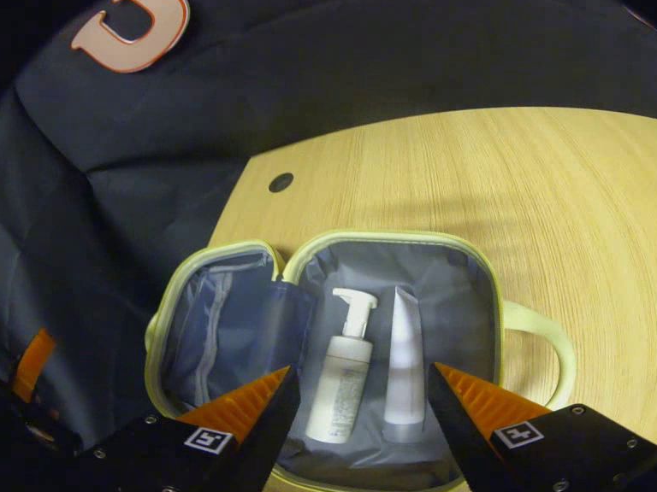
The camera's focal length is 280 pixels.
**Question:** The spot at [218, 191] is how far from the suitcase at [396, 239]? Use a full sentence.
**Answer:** The distance from the suitcase at [396, 239] to the spot at [218, 191] is 0.589 m.

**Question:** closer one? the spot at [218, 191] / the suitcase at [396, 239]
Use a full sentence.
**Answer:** For the spot at [218, 191] versus the suitcase at [396, 239], closer to the camera is the suitcase at [396, 239].

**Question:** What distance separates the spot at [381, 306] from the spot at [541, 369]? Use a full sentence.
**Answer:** The distance from the spot at [381, 306] to the spot at [541, 369] is 0.199 m.

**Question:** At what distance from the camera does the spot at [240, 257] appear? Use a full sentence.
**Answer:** The depth of the spot at [240, 257] is 0.365 m.

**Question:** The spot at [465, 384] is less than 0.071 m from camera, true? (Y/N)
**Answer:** N

